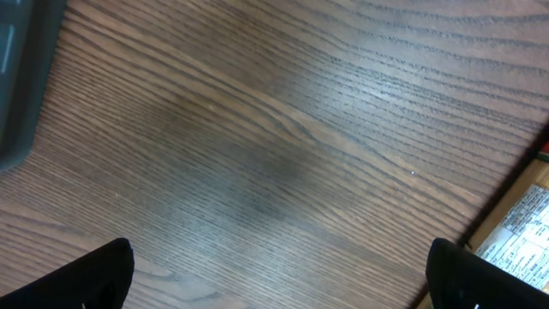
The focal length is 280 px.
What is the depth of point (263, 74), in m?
0.184
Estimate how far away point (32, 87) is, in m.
0.183
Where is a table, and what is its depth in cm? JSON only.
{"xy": [283, 129], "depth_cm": 19.3}
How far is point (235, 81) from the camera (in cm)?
18.6
